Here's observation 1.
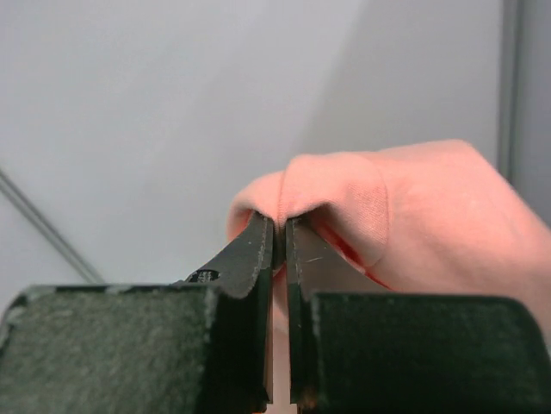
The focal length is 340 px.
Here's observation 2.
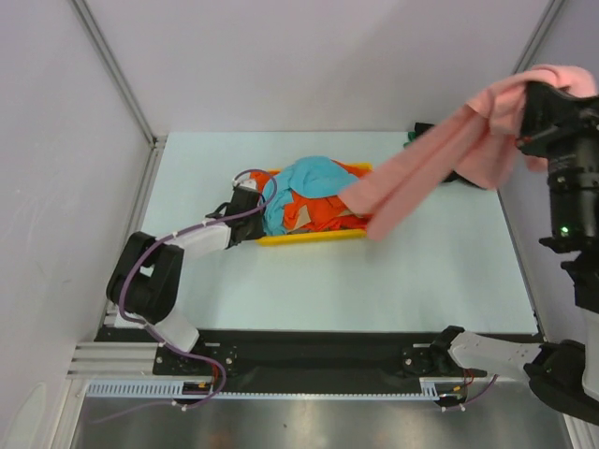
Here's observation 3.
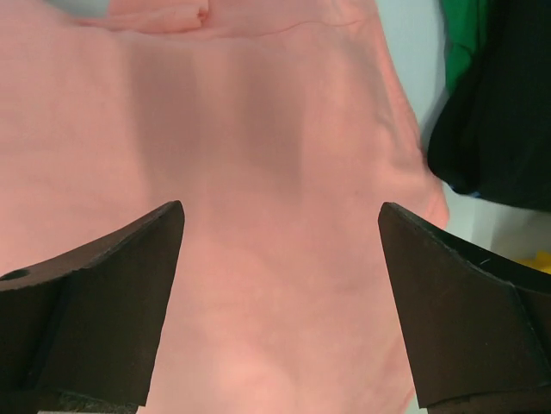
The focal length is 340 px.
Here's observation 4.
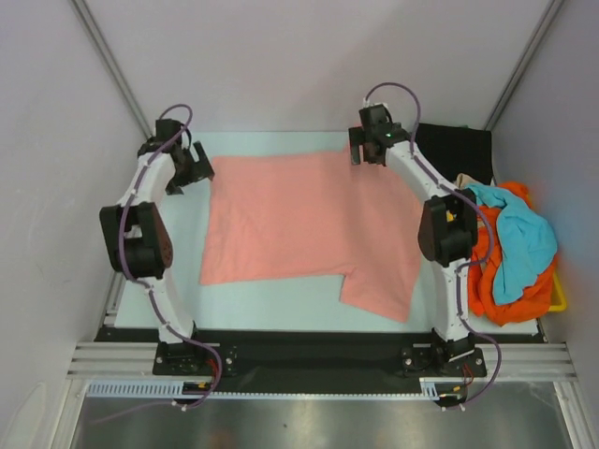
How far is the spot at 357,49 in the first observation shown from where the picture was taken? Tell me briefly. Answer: About 61.3 cm from the camera.
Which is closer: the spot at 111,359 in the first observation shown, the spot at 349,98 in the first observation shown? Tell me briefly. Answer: The spot at 111,359 in the first observation shown, it seems.
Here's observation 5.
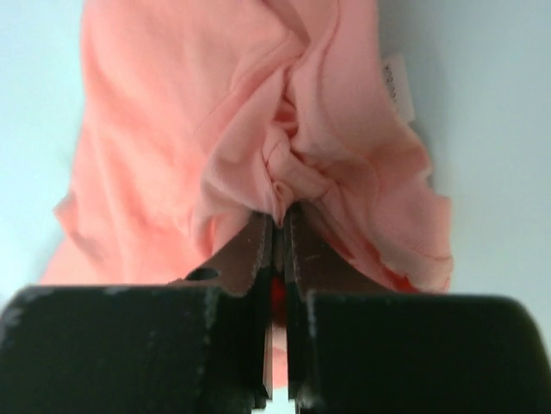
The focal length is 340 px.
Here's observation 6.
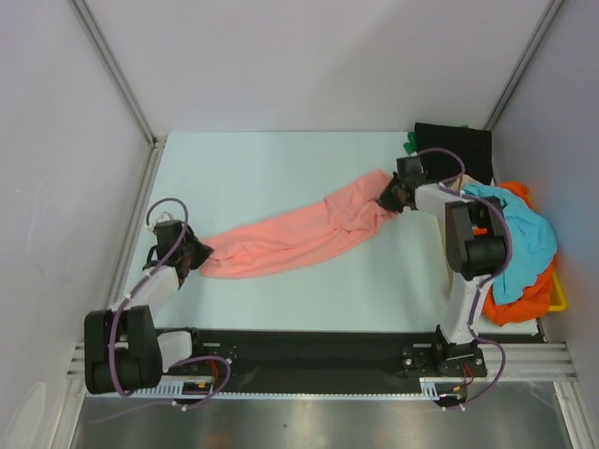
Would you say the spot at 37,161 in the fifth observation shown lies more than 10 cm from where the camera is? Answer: yes
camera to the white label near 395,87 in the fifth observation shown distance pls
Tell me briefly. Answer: The white label near 395,87 in the fifth observation shown sits about 11.7 cm away.
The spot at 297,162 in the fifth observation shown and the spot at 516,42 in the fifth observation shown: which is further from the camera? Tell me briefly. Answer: It would be the spot at 297,162 in the fifth observation shown.
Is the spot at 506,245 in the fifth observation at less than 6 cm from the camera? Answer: no
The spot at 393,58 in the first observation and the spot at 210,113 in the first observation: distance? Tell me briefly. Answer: My estimate is 35.3 cm.
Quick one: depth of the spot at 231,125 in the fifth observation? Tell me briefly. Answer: Depth: 13.8 cm.
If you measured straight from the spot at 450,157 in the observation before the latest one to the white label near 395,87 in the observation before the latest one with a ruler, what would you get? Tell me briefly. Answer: I'd say 3.1 cm.
